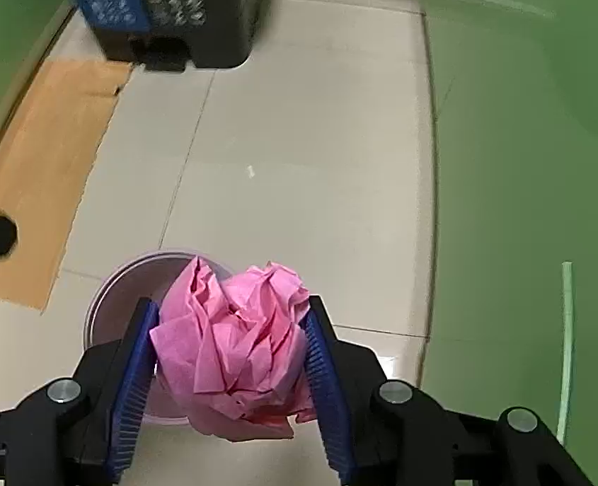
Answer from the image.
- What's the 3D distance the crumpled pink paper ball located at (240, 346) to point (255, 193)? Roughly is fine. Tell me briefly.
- Roughly 68 centimetres in a straight line.
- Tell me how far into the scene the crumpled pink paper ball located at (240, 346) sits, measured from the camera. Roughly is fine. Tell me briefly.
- Close to 11 centimetres.
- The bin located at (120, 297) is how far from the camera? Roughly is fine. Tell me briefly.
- The bin located at (120, 297) sits about 53 centimetres away.
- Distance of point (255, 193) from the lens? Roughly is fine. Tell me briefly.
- Close to 77 centimetres.
